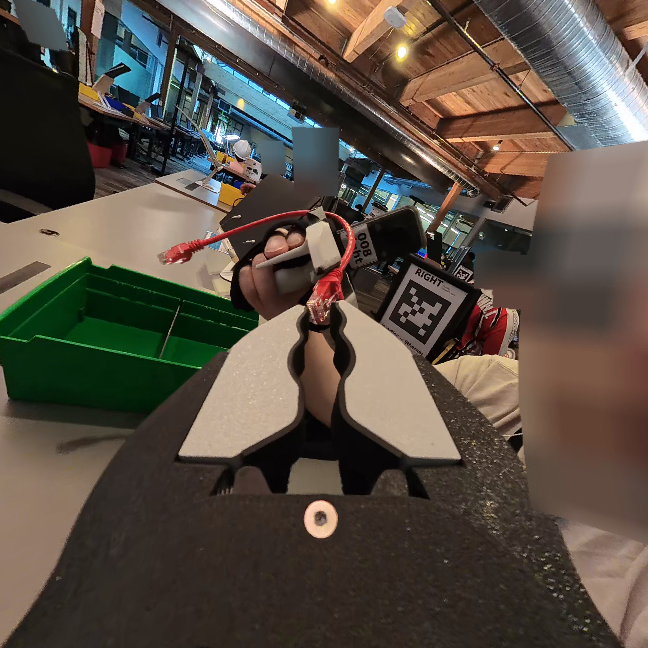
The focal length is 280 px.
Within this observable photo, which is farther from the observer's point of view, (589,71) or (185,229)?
(589,71)

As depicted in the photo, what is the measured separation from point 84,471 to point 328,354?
12.04 inches

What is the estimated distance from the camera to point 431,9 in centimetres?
326.1

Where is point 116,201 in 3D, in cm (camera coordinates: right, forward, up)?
(-80.3, 107.8, 47.5)

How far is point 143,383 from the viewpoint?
0.33 m

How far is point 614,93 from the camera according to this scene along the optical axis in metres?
2.21

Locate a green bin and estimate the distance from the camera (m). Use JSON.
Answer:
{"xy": [101, 359], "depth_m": 0.302}

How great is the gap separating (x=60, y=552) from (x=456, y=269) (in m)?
3.89

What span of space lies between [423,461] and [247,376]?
0.174ft

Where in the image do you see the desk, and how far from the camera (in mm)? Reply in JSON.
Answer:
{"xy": [112, 216], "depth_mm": 940}

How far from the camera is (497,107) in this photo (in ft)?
14.05

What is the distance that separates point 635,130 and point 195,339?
3.91 meters

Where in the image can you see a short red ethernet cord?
[345, 252]

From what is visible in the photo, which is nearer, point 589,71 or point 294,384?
point 294,384

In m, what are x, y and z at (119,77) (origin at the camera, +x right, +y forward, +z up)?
(-3.620, 4.956, 4.370)

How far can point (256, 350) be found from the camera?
95 mm

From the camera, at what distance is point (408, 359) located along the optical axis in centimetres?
9.3

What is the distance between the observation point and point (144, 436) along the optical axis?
67mm

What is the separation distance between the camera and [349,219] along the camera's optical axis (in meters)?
2.18

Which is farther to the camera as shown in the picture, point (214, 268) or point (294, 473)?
point (214, 268)
